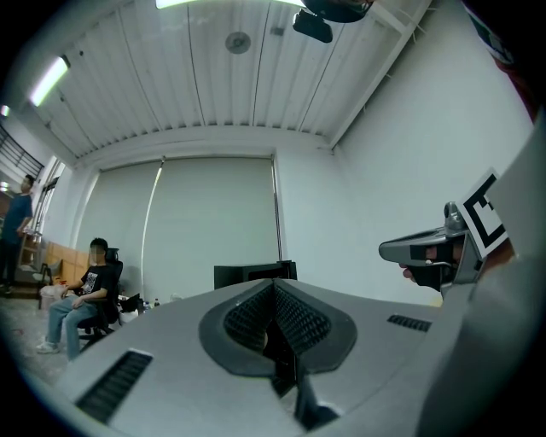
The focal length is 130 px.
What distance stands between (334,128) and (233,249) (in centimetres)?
261.5

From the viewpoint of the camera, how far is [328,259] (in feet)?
5.133

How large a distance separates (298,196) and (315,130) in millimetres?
1376

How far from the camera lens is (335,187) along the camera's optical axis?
1.953m

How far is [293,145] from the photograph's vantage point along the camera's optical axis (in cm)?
199.0

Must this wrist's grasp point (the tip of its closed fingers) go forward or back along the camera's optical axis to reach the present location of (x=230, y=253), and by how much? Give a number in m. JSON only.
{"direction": "forward", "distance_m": 1.433}

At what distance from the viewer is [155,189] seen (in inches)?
60.80

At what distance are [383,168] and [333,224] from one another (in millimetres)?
1043

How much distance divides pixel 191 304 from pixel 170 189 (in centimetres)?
217.2

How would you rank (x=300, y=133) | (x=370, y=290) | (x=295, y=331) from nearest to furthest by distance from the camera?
1. (x=295, y=331)
2. (x=370, y=290)
3. (x=300, y=133)

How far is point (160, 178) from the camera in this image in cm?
160.8

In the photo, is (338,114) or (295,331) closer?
(295,331)

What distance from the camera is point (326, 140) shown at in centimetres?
214.8

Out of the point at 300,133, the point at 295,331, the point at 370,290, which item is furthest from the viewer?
the point at 300,133

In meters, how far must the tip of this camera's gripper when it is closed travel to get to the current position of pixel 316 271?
1.594

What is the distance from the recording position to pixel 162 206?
4.949ft

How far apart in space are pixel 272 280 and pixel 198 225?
1.744 m

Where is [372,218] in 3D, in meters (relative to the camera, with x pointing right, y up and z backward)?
(1.373, -0.012, -1.519)

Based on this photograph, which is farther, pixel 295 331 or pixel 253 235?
pixel 253 235

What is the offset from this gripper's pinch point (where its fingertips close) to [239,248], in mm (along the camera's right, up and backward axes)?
(-430, -348, -1471)

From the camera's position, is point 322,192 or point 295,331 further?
point 322,192

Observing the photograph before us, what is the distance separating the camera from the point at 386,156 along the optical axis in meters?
1.271

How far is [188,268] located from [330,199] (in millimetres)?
2177

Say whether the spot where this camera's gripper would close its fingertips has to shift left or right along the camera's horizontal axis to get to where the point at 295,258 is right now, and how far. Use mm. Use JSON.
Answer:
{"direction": "right", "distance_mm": 264}

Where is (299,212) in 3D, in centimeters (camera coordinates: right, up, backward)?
(34.9, 6.8, -168.0)

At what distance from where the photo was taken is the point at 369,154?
151.2 cm

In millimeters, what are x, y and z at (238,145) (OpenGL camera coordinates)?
(-530, 1116, -1820)
